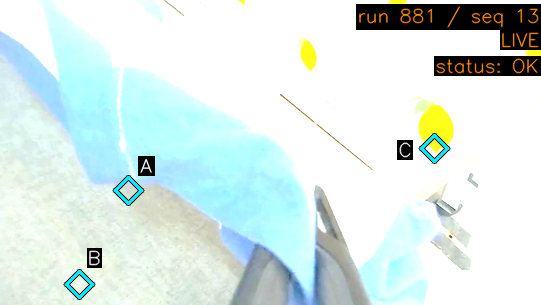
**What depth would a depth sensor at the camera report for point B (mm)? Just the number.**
147

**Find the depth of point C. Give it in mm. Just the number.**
613

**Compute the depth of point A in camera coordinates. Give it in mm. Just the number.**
186

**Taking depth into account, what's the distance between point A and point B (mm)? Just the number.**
57

